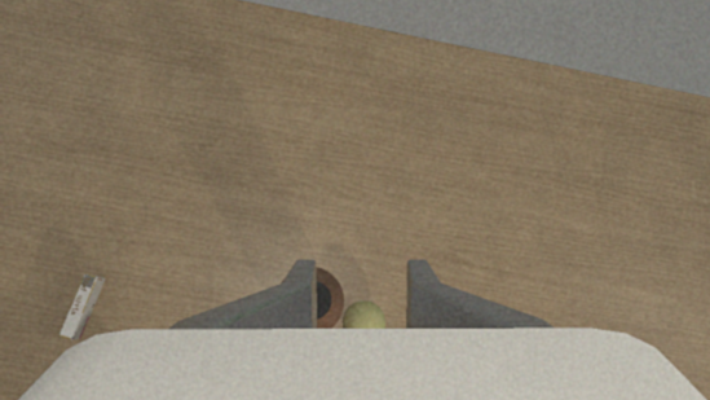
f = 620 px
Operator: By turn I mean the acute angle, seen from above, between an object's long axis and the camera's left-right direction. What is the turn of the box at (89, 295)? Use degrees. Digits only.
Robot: 73
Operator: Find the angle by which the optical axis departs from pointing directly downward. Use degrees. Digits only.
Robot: 12
